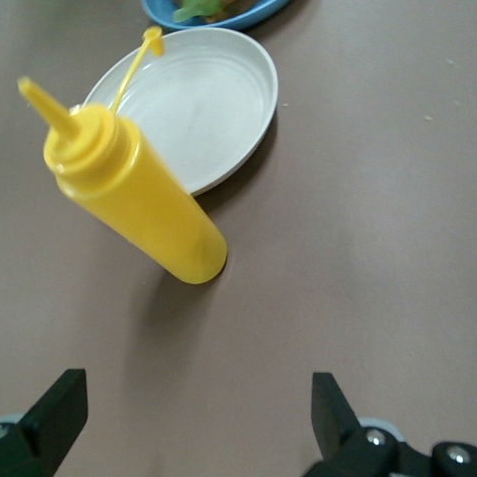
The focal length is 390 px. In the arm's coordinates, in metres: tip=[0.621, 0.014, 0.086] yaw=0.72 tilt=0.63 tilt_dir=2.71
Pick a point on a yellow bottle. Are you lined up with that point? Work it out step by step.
Yellow bottle: pixel (102, 161)
Where the gripper would land, going straight down: (250, 394)
Gap right in the image ≈ -0.027 m
Gap up in the image ≈ 0.083 m
Image right, in the arm's axes = (cos(yaw), sin(yaw)) = (cos(0.72), sin(0.72)) = (0.752, 0.659)
Image up, in the arm's axes = (-sin(yaw), cos(yaw)) = (-0.659, 0.752)
Move = gap right × image right + gap up × image up = -0.027 × (0.752, 0.659) + 0.083 × (-0.659, 0.752) = (-0.075, 0.045) m
New position = tip + move = (0.621, 0.014) + (-0.075, 0.045) = (0.546, 0.059) m
Distance to move = √((-0.075)² + 0.045²) = 0.087 m
Lined up (within 0.02 m)? 0.087 ≥ 0.02, so no
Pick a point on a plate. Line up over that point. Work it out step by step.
Plate: pixel (202, 99)
Where the gripper would land, going straight down: (250, 394)
Gap right in the image ≈ -0.035 m
Gap up in the image ≈ 0.257 m
Image right, in the arm's axes = (cos(yaw), sin(yaw)) = (cos(0.72), sin(0.72)) = (0.752, 0.659)
Image up, in the arm's axes = (-sin(yaw), cos(yaw)) = (-0.659, 0.752)
Move = gap right × image right + gap up × image up = -0.035 × (0.752, 0.659) + 0.257 × (-0.659, 0.752) = (-0.196, 0.170) m
New position = tip + move = (0.621, 0.014) + (-0.196, 0.170) = (0.425, 0.184) m
Distance to move = √((-0.196)² + 0.170²) = 0.259 m
Lined up before the move (within 0.02 m)? 0.259 ≥ 0.02, so no
